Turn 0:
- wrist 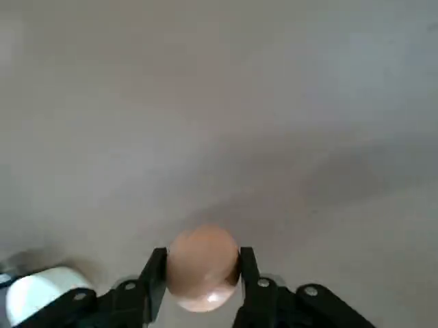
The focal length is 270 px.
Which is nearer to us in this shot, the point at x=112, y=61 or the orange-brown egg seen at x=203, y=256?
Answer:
orange-brown egg seen at x=203, y=256
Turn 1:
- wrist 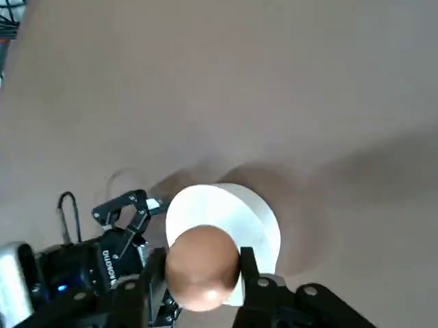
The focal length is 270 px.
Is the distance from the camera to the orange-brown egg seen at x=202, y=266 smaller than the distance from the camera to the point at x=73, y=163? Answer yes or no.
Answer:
yes
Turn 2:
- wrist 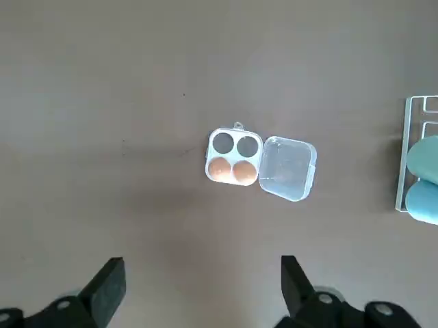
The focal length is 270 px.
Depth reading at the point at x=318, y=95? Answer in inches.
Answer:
19.9
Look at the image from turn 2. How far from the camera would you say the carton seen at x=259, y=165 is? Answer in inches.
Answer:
19.8
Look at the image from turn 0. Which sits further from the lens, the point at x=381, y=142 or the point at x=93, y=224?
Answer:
point at x=93, y=224
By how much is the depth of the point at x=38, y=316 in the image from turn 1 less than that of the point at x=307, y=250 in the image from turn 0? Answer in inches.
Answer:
6.7
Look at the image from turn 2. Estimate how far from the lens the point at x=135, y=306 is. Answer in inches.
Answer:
23.4
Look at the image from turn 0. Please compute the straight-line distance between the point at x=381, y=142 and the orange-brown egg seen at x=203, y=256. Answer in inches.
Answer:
7.2
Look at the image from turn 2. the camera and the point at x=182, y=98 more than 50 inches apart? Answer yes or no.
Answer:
no
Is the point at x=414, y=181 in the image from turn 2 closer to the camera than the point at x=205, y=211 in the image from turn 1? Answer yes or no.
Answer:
no
